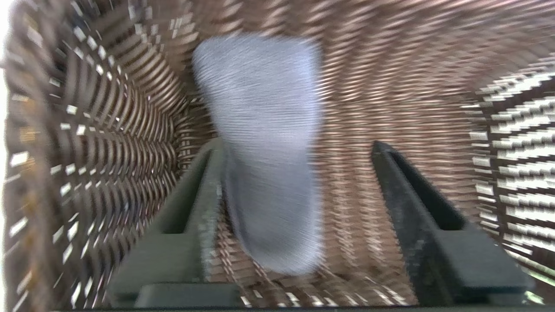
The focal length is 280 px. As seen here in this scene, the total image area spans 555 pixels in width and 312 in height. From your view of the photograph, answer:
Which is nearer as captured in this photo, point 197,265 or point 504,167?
point 197,265

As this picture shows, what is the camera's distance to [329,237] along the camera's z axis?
0.199 m

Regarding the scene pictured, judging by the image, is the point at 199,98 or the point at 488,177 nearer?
the point at 199,98

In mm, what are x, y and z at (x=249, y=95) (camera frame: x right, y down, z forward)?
(-13, -30, 132)

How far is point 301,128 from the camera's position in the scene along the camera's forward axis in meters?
0.139

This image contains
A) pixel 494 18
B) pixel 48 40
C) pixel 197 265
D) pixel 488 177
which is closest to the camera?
pixel 197 265

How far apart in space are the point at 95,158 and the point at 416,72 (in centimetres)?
19.0

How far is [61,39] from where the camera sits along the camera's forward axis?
0.331ft

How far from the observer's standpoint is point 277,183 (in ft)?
0.468

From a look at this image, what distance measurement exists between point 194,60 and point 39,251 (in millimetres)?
103

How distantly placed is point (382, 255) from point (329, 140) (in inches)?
3.60

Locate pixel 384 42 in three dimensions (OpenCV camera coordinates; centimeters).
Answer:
(5.8, -6.2, 14.9)

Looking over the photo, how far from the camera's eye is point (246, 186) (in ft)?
0.470

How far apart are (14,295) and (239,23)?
0.427ft

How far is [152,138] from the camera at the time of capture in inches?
6.58

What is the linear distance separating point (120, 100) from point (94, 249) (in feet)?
0.226

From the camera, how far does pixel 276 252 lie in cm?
15.2

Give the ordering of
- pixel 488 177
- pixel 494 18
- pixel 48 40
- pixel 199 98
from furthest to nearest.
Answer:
pixel 488 177 → pixel 199 98 → pixel 494 18 → pixel 48 40

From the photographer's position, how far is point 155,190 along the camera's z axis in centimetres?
16.7

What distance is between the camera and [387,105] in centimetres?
21.6

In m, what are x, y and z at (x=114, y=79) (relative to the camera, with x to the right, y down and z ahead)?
(-0.075, -0.037, 0.129)

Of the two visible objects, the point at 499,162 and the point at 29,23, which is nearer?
the point at 29,23
